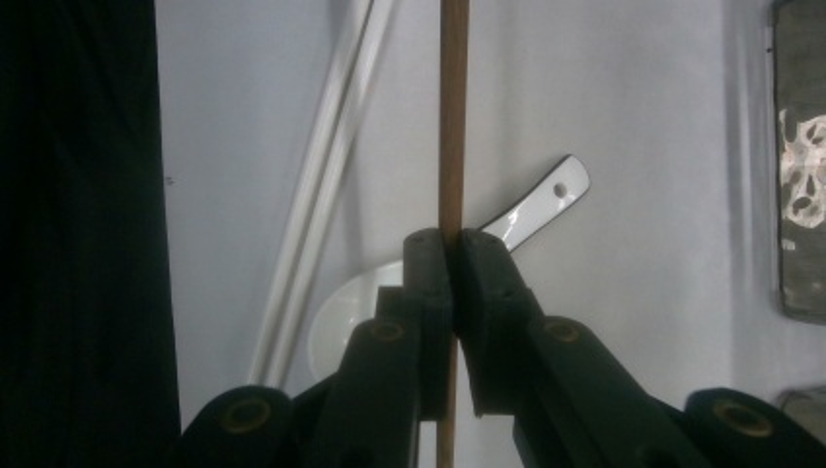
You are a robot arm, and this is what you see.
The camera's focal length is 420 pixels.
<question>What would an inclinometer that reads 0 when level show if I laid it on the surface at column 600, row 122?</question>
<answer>Roughly 0°.</answer>
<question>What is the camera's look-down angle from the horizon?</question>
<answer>Roughly 81°.</answer>
